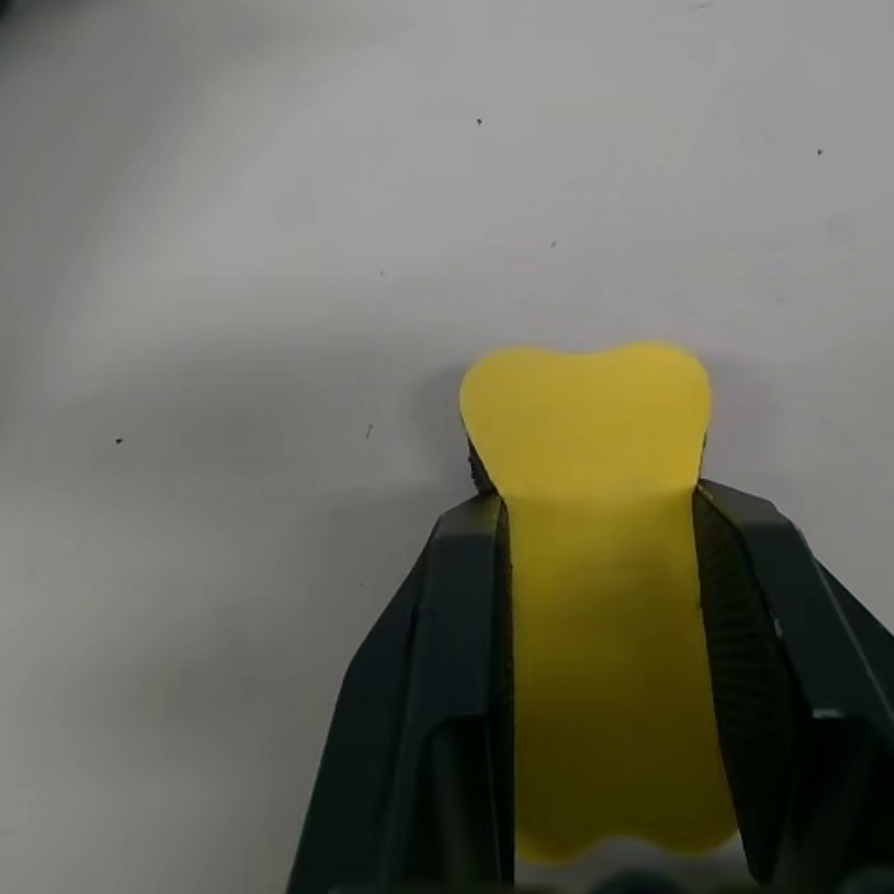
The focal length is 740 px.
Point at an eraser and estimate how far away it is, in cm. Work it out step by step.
Location: (596, 557)
Endpoints: (583, 354), (612, 836)
Size in pixels = √((612 - 583)² + (836 - 354)²) = 483 px
True size ≈ 6.1 cm
Depth = focal length × true size / size in pixels = 740 × 6.1 / 483 = 9.3 cm
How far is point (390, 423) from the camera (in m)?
0.114
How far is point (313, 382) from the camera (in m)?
0.116
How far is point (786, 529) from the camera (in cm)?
7.6
